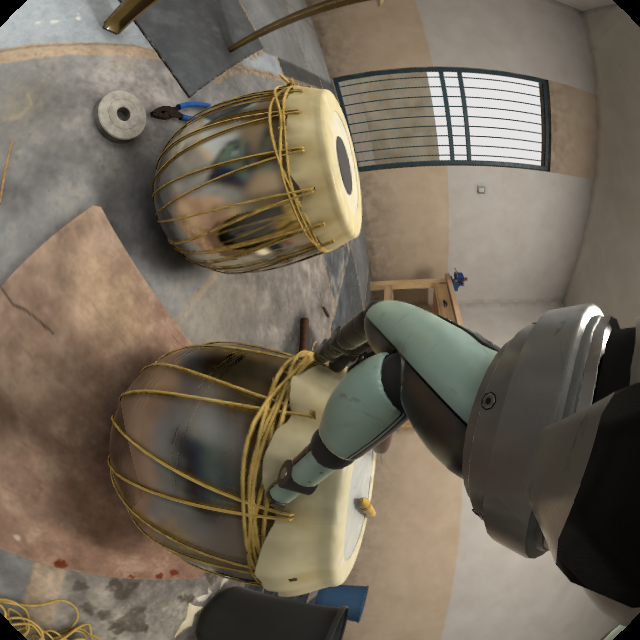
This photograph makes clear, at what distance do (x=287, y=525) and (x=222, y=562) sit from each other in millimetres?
80

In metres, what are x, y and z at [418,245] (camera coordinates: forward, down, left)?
(2.597, -0.801, -1.058)

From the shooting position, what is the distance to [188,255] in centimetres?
33.8

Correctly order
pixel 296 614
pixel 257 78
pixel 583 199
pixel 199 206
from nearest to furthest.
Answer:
pixel 199 206 < pixel 296 614 < pixel 257 78 < pixel 583 199

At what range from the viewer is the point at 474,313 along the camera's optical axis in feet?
9.246

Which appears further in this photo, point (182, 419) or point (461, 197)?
point (461, 197)

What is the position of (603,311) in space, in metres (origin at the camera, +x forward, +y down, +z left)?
(1.583, -0.090, -2.996)

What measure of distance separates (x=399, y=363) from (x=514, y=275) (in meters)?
3.372

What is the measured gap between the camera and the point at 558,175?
153.5 cm

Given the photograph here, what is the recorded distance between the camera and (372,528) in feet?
5.064

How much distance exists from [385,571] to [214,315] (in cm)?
213.1

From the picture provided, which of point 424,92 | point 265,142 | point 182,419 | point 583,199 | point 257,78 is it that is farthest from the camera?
point 424,92

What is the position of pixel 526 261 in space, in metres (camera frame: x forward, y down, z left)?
(2.319, -0.679, -2.396)

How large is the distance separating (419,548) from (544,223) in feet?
10.735

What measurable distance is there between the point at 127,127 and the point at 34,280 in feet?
0.854

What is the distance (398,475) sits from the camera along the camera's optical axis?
5.963 feet

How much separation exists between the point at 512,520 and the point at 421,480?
7.409 feet

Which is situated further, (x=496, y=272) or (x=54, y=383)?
(x=496, y=272)

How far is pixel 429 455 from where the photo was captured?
186.3 centimetres

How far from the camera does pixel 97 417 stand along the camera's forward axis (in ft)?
0.729

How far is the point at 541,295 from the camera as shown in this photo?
254.1 centimetres

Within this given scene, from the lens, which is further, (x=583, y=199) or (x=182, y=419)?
(x=583, y=199)

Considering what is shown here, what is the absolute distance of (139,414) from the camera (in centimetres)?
17.5
